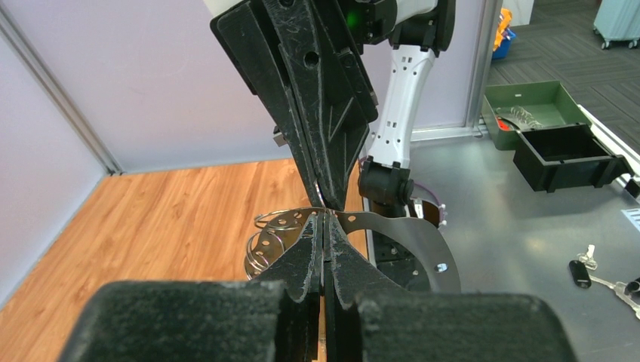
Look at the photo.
<question>closer to camera: pixel (577, 137) or pixel (342, 273)?</question>
<answer>pixel (342, 273)</answer>
<question>closer to camera: pixel (92, 74) or pixel (309, 18)?</question>
<answer>pixel (309, 18)</answer>
<question>closer to camera: pixel (314, 206) or pixel (229, 159)?</question>
<answer>pixel (314, 206)</answer>
<question>Distance from camera to pixel (28, 196): does it exceed 30 centimeters? Write 1 for yes and 0 for no.</question>
<answer>1</answer>
